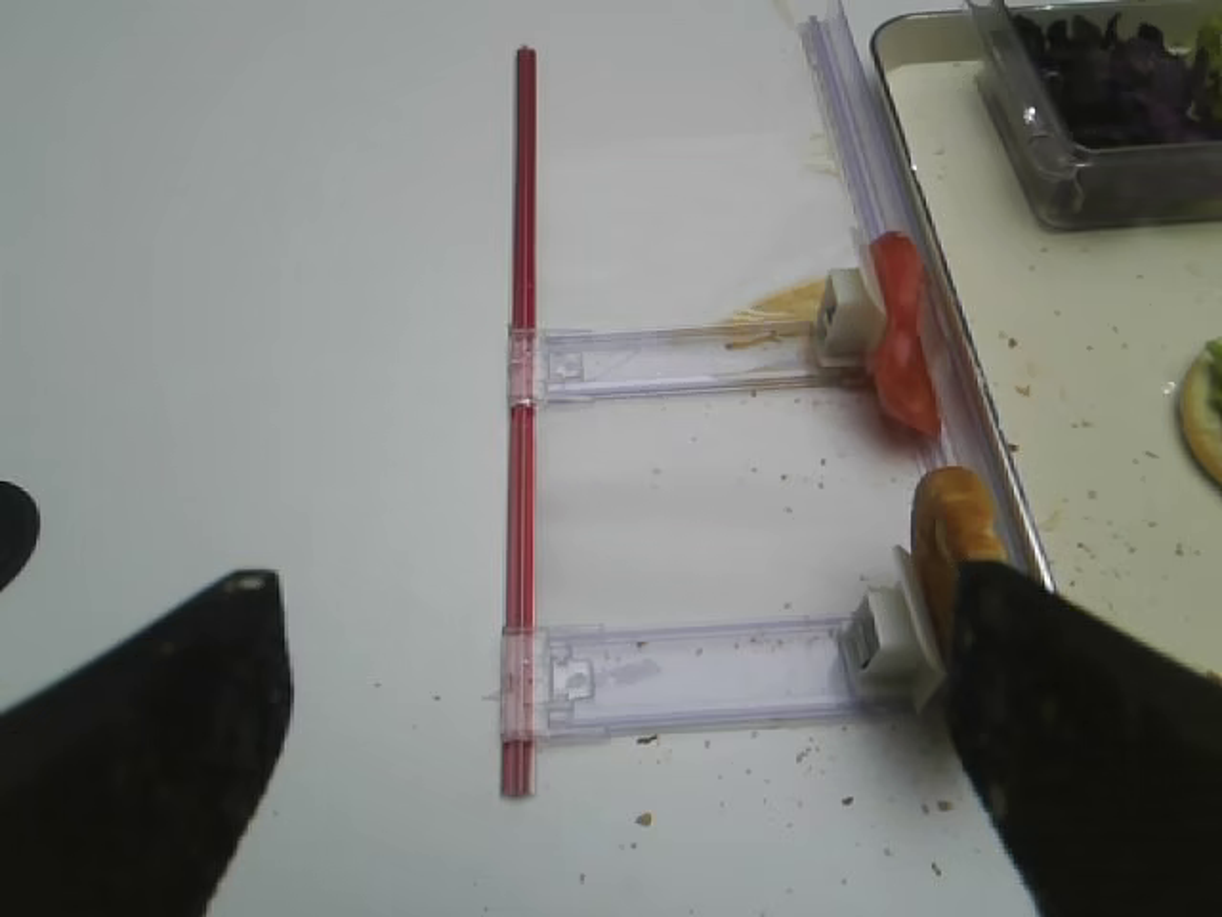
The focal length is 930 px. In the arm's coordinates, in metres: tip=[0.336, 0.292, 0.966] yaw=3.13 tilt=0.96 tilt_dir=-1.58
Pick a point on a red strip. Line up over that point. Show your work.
Red strip: pixel (520, 558)
Spot straight below the gripper: (611, 876)
Gap right in the picture ≈ -0.035 m
Gap up in the picture ≈ 0.111 m
Picture right, in the arm's axes = (cos(yaw), sin(yaw)) = (cos(3.13), sin(3.13)) = (-1.000, 0.012)
Picture up, in the arm's axes = (-sin(yaw), cos(yaw)) = (-0.012, -1.000)
Move = gap right * picture right + gap up * picture up = -0.035 * (-1.000, 0.012) + 0.111 * (-0.012, -1.000) = (0.034, -0.111) m
Goal = tip + move = (0.336, 0.292) + (0.034, -0.111) = (0.370, 0.181) m
Length of the move = sqrt(0.034^2 + (-0.111)^2) = 0.116 m
Already lined up (within 0.02 m)? 0.116 >= 0.02, so no
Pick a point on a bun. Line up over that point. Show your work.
Bun: pixel (951, 501)
Spot straight below the gripper: (611, 876)
Gap right in the picture ≈ 0.097 m
Gap up in the picture ≈ 0.085 m
Picture right, in the arm's axes = (cos(yaw), sin(yaw)) = (cos(3.13), sin(3.13)) = (-1.000, 0.012)
Picture up, in the arm's axes = (-sin(yaw), cos(yaw)) = (-0.012, -1.000)
Move = gap right * picture right + gap up * picture up = 0.097 * (-1.000, 0.012) + 0.085 * (-0.012, -1.000) = (-0.098, -0.084) m
Goal = tip + move = (0.336, 0.292) + (-0.098, -0.084) = (0.238, 0.208) m
Length of the move = sqrt((-0.098)^2 + (-0.084)^2) = 0.129 m
Already lined up (within 0.02 m)? 0.129 >= 0.02, so no
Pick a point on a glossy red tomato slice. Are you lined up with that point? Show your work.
Glossy red tomato slice: pixel (902, 373)
Spot straight below the gripper: (611, 876)
Gap right in the picture ≈ 0.108 m
Gap up in the picture ≈ 0.162 m
Picture right, in the arm's axes = (cos(yaw), sin(yaw)) = (cos(3.13), sin(3.13)) = (-1.000, 0.012)
Picture up, in the arm's axes = (-sin(yaw), cos(yaw)) = (-0.012, -1.000)
Move = gap right * picture right + gap up * picture up = 0.108 * (-1.000, 0.012) + 0.162 * (-0.012, -1.000) = (-0.110, -0.161) m
Goal = tip + move = (0.336, 0.292) + (-0.110, -0.161) = (0.226, 0.131) m
Length of the move = sqrt((-0.110)^2 + (-0.161)^2) = 0.195 m
Lined up (within 0.02 m)? 0.195 >= 0.02, so no
